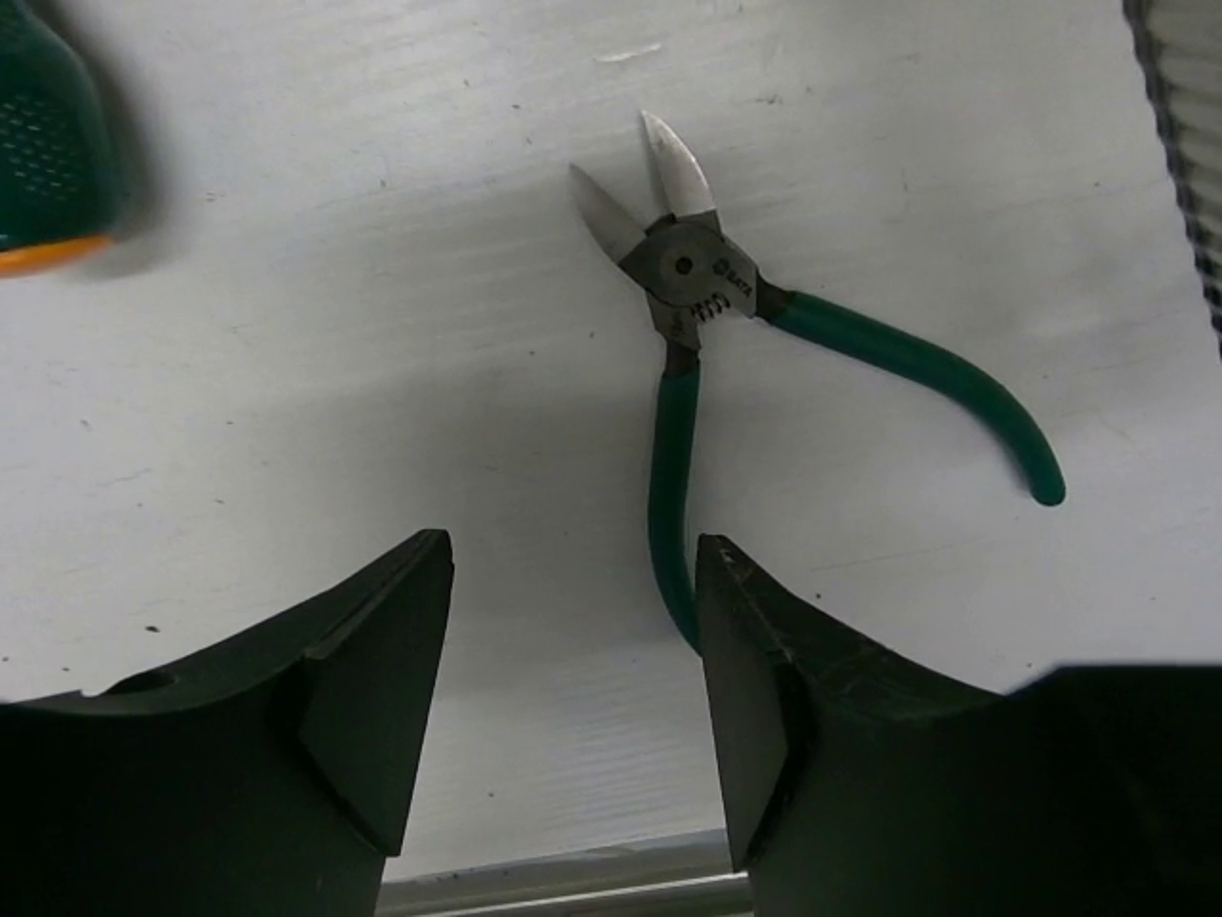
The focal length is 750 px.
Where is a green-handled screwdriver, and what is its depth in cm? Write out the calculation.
Position in the image: (62, 186)
Edge pixels: (61, 41), (61, 262)
Size in the image = 262 - 41 = 221 px
Actual size ≈ 3.1 cm
Depth = focal length · actual size / size in the image = 750 · 3.1 / 221 = 10.5 cm
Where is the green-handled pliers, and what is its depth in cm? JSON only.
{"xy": [694, 276], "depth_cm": 13.5}
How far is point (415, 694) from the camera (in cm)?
12.2
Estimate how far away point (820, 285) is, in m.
0.142
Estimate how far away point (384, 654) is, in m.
0.105
